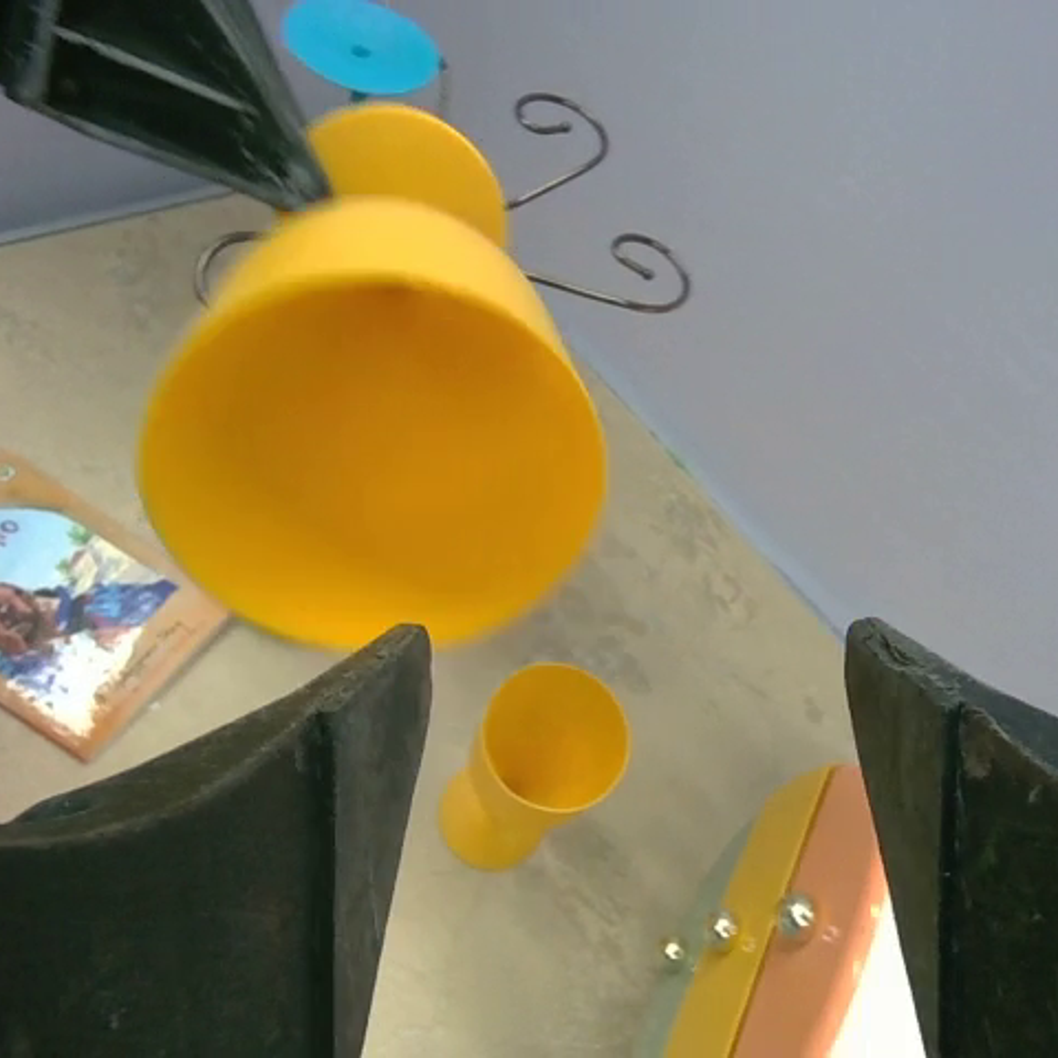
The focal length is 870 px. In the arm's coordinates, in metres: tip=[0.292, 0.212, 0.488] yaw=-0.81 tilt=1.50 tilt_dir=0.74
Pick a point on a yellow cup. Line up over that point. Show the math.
Yellow cup: at (547, 759)
Going straight down, the gripper lands at: (359, 989)
Gap right in the image ≈ 0.083 m
Gap up in the image ≈ 0.122 m
Image right, in the arm's axes = (cos(yaw), sin(yaw)) = (cos(-0.81), sin(-0.81)) = (0.689, -0.724)
Image up, in the arm's axes = (-sin(yaw), cos(yaw)) = (0.724, 0.689)
Move = gap right × image right + gap up × image up = 0.083 × (0.689, -0.724) + 0.122 × (0.724, 0.689) = (0.146, 0.024) m
New position = tip + move = (0.292, 0.212) + (0.146, 0.024) = (0.438, 0.236) m
Length of the move = √(0.146² + 0.024²) = 0.148 m
Already lined up (within 0.02 m)? 0.148 ≥ 0.02, so no
